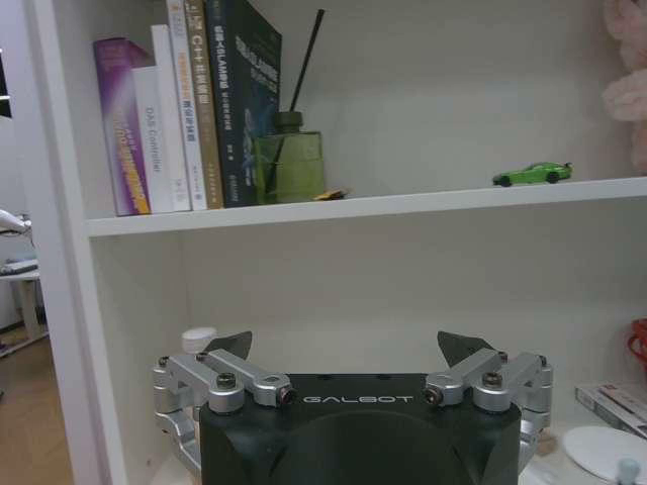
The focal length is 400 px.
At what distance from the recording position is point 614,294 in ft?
2.117

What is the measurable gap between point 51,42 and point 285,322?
48.4cm

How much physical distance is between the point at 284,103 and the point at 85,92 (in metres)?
0.285

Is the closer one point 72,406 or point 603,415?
point 603,415

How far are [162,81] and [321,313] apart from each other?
1.364 feet

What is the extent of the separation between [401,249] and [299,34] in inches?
14.73

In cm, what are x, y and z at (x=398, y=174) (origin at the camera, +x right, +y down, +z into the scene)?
(12.0, -11.4, 63.7)

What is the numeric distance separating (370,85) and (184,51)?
0.956 feet

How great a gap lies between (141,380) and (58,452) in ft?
6.065

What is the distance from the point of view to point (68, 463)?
5.678 feet

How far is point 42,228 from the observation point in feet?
2.226

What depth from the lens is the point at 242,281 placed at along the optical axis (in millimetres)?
672

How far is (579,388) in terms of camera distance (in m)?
0.627

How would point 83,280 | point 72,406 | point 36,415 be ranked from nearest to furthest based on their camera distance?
1. point 83,280
2. point 72,406
3. point 36,415

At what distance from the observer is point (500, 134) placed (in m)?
0.621

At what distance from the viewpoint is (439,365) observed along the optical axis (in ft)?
2.200

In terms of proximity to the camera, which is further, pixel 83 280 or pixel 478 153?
pixel 478 153

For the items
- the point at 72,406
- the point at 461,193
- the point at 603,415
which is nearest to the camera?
the point at 461,193

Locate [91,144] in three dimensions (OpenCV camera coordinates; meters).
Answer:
(-0.260, -0.113, 0.443)

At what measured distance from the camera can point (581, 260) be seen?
64.1 centimetres

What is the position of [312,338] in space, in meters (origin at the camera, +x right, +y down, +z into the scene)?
(-0.018, 0.159, 0.679)

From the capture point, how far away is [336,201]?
1.339 ft

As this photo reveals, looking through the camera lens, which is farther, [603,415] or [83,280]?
[603,415]
